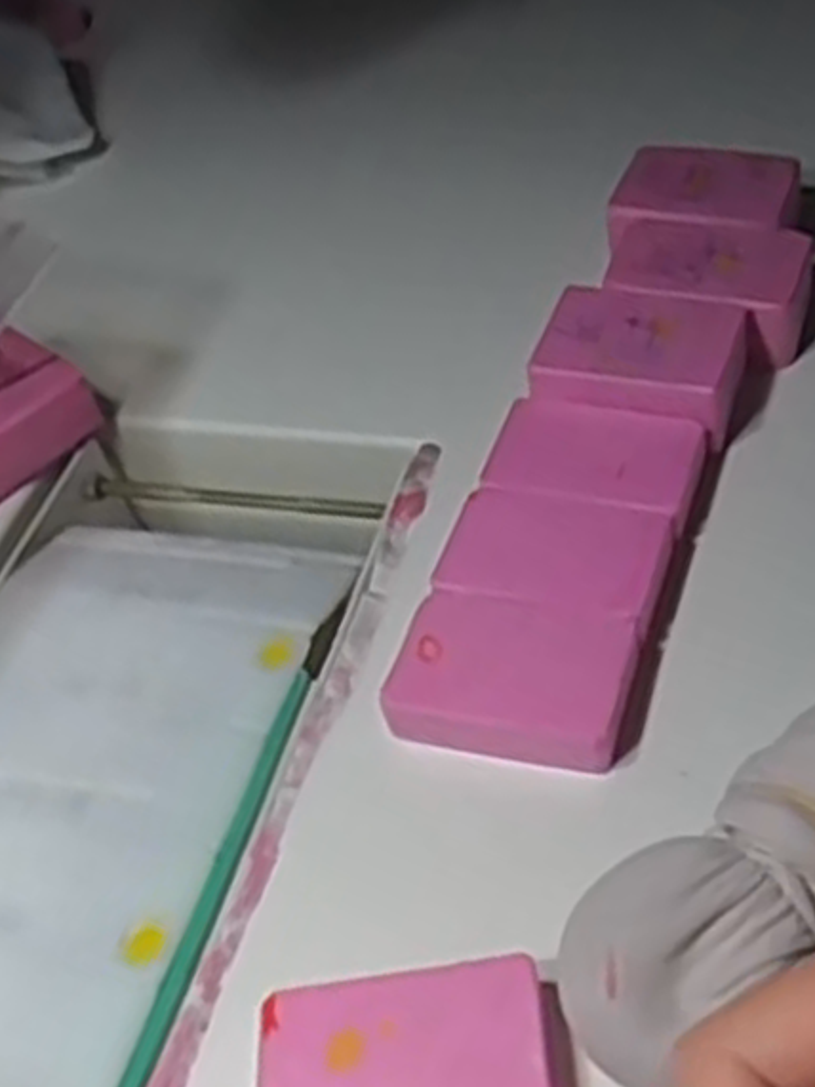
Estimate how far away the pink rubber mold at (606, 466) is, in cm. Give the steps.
Edge pixels: (499, 430), (699, 482)
Actual size ~ 6.9 cm
Size in pixels = sqrt((699 - 499)**2 + (482 - 430)**2) = 207 px
Focal length ~ 1330 px
Depth = focal length * actual size / size in pixels = 1330 * 6.9 / 207 = 44.3 cm
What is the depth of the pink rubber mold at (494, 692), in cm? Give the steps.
Edge pixels: (393, 662), (627, 709)
Actual size ~ 7.1 cm
Size in pixels = sqrt((627 - 393)**2 + (709 - 662)**2) = 239 px
Depth = focal length * actual size / size in pixels = 1330 * 7.1 / 239 = 39.5 cm
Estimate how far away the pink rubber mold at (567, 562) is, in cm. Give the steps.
Edge pixels: (450, 532), (666, 581)
Actual size ~ 7.0 cm
Size in pixels = sqrt((666 - 450)**2 + (581 - 532)**2) = 221 px
Depth = focal length * actual size / size in pixels = 1330 * 7.0 / 221 = 42.1 cm
